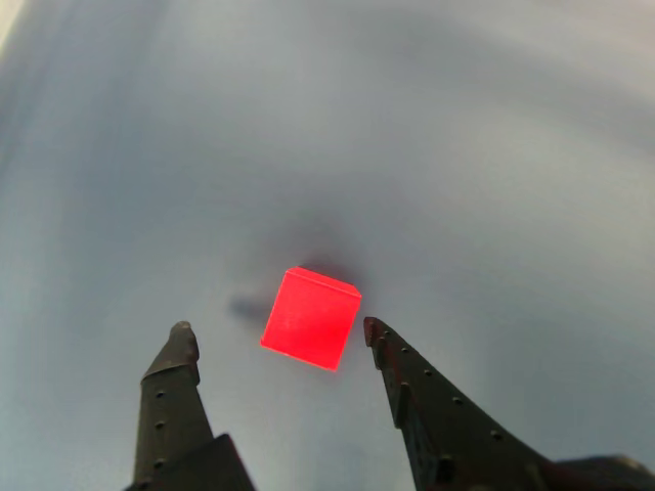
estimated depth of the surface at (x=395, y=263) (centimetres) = 16
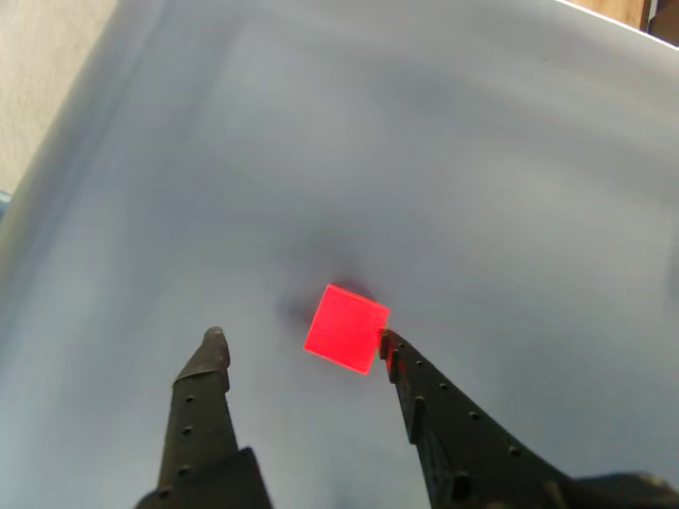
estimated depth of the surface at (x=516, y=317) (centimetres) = 15
